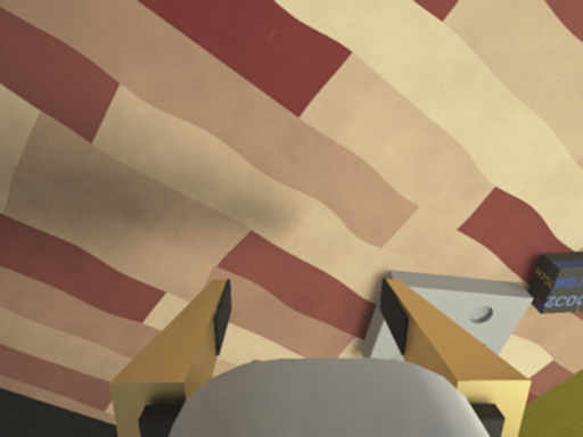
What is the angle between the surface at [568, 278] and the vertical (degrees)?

90

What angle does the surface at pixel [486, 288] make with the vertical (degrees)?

1

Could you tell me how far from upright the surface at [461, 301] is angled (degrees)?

90

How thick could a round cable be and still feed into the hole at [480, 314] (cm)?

2

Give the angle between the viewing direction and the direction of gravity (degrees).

29

